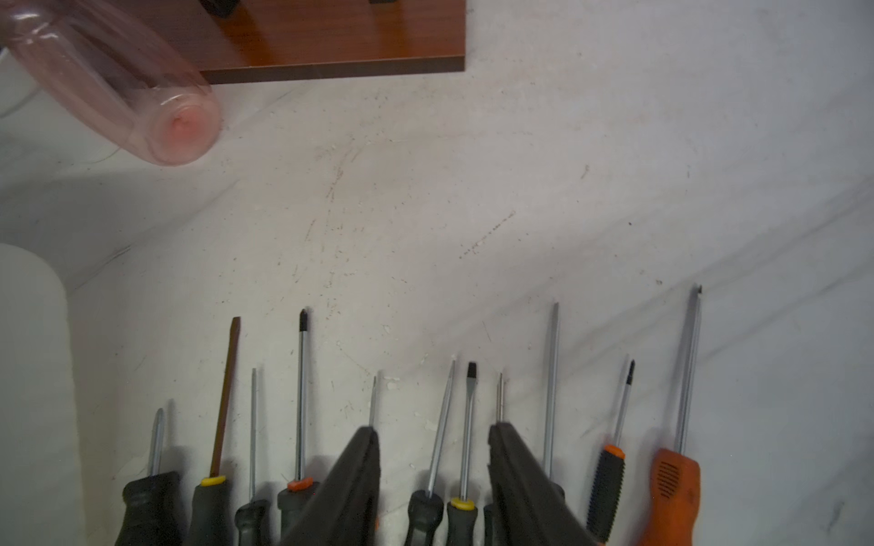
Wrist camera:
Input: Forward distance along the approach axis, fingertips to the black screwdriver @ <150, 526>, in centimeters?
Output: approx. 3.5 centimeters
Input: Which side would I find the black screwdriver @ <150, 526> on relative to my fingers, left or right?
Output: left
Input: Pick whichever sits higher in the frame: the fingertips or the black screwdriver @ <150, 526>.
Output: the fingertips
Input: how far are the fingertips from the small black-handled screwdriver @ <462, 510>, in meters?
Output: approx. 0.113 meters
